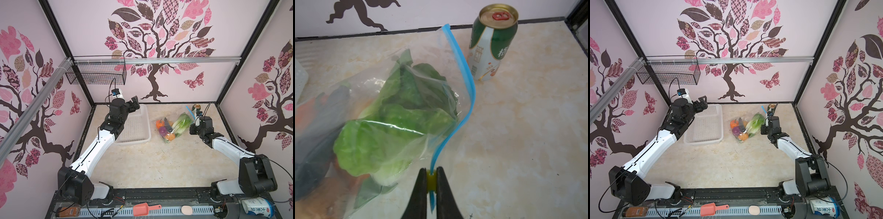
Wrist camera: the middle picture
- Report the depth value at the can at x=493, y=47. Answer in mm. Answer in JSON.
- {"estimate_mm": 193}
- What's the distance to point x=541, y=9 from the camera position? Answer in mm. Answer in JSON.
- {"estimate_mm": 359}
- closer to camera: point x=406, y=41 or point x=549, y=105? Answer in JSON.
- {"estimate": "point x=549, y=105"}
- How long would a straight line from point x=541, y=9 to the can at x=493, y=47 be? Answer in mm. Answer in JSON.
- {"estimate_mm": 313}
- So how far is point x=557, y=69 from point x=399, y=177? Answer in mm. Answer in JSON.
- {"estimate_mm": 375}
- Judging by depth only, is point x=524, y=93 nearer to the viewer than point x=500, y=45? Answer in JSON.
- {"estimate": false}
